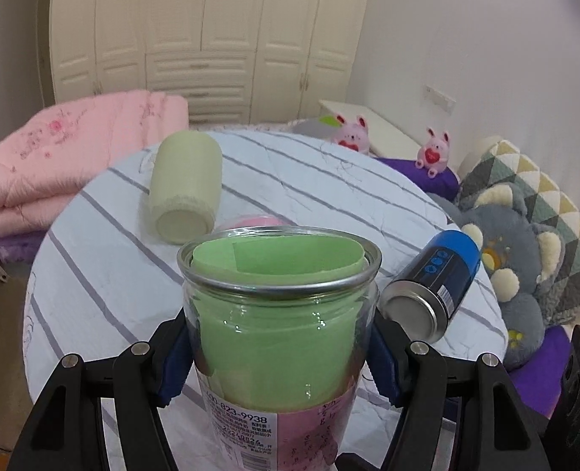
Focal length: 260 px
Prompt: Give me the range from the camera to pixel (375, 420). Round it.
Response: About 0.15 metres

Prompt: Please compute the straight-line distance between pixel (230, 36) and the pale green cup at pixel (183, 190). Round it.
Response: About 1.78 metres

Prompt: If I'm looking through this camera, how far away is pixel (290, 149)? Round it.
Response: About 0.41 metres

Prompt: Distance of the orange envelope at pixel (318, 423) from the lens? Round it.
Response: I'd need a view that shows the orange envelope, and this one doesn't.

